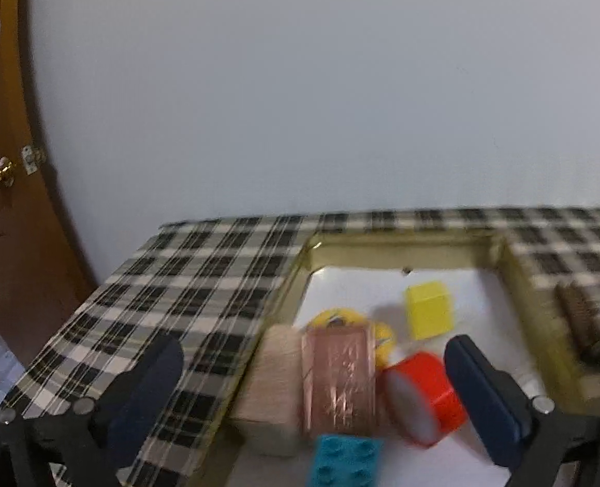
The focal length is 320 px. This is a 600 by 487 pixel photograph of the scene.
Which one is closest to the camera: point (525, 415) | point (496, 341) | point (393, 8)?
point (525, 415)

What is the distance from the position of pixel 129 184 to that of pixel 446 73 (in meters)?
0.558

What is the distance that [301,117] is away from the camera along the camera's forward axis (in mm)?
417

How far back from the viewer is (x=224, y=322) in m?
0.285

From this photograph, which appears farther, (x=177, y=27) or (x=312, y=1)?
(x=177, y=27)

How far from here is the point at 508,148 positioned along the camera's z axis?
0.370 meters

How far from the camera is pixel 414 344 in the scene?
0.218 meters

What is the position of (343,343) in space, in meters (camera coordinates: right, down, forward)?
(0.024, 0.057, 0.172)

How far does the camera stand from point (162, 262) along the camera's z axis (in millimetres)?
412

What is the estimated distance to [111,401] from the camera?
0.220ft

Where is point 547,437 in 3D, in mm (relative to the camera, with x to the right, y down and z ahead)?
(59, 47, 47)

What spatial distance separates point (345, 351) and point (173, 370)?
10.2 cm

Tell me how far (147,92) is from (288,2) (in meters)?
0.265

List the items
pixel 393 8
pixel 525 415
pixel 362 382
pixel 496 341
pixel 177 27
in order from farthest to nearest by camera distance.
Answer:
pixel 177 27 > pixel 393 8 > pixel 496 341 > pixel 362 382 > pixel 525 415

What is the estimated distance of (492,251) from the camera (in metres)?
0.260

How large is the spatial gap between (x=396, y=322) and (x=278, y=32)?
387 mm

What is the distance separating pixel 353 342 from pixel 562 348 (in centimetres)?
13.5

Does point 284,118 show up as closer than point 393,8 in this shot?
No

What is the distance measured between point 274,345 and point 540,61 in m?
0.487

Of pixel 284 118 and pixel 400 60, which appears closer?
pixel 400 60

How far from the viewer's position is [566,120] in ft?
1.052

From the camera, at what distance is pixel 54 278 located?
51.5 centimetres

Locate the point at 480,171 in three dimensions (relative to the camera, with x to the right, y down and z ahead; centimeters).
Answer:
(26.0, -10.6, 39.7)
